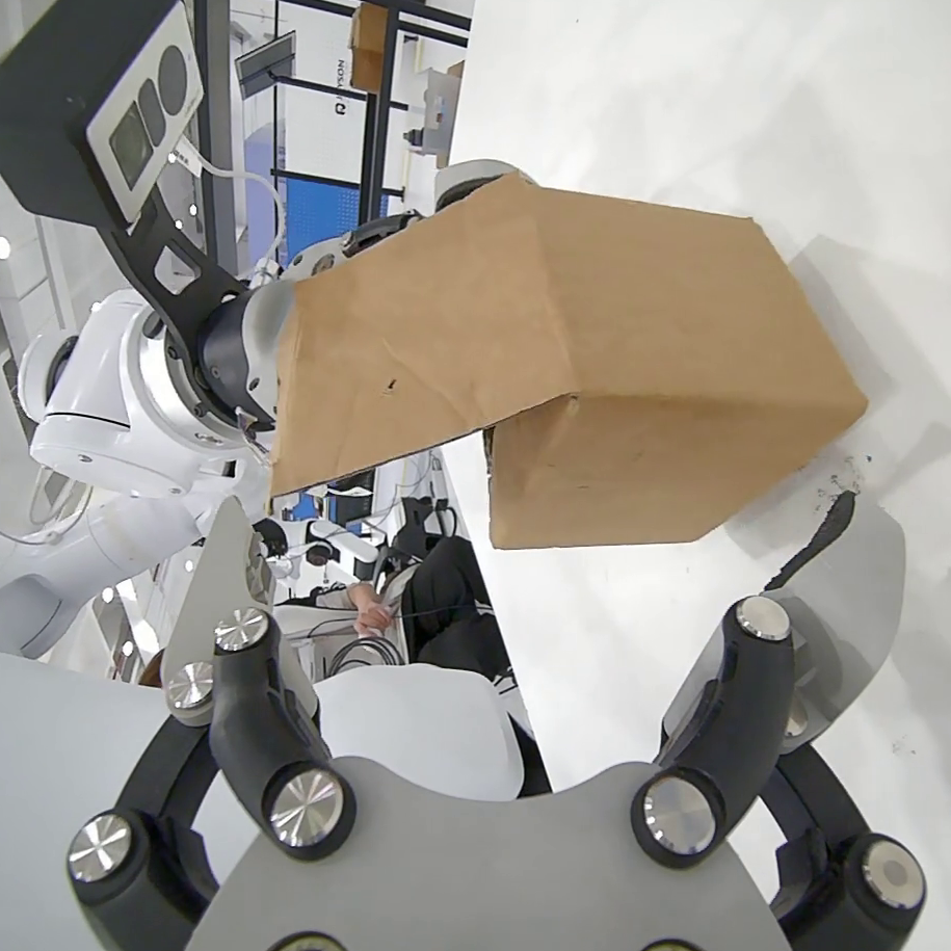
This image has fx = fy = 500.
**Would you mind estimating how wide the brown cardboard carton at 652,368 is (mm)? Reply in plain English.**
The width of the brown cardboard carton at 652,368 is 106 mm.

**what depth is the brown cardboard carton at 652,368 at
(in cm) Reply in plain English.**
The range from the camera to the brown cardboard carton at 652,368 is 11.2 cm.

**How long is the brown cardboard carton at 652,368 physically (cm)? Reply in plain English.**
The longest visible dimension of the brown cardboard carton at 652,368 is 15.6 cm.

